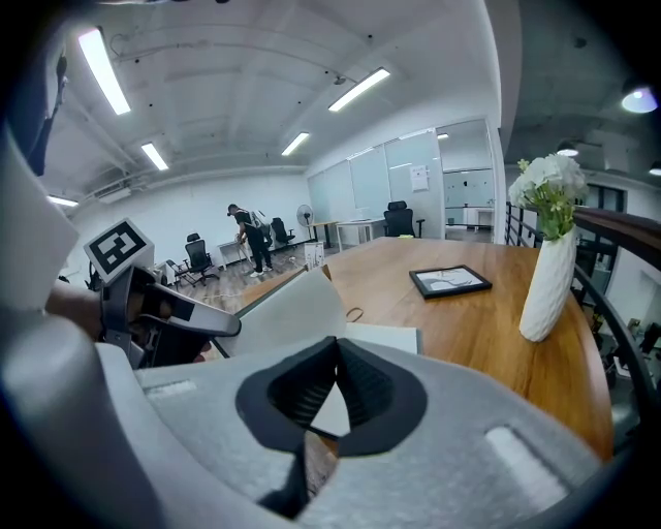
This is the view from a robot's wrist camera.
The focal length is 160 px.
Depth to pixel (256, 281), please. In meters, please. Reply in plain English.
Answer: The distance from the camera to pixel (256, 281) is 2.897 m.
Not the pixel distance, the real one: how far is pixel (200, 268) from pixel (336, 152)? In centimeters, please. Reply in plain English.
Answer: The distance separating pixel (200, 268) and pixel (336, 152) is roughly 481.0 cm.
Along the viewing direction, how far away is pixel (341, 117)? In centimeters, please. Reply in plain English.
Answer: The estimated depth of pixel (341, 117) from the camera is 298.9 cm.
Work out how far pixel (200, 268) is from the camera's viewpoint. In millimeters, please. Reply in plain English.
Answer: Looking through the camera, pixel (200, 268) is about 3179 mm away.
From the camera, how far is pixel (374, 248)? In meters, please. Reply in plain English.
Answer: Pixel (374, 248) appears at a camera distance of 0.899 m.
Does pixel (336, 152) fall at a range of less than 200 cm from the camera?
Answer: no
